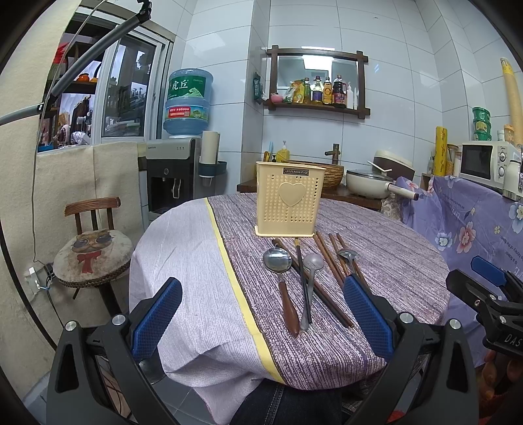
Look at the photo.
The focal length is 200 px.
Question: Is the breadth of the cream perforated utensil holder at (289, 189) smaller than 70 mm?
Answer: No.

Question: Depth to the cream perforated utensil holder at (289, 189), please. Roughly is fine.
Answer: About 39 cm.

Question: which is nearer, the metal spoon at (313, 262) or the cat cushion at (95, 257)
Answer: The metal spoon.

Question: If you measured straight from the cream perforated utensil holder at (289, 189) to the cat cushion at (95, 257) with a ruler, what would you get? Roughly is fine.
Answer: About 57 cm.

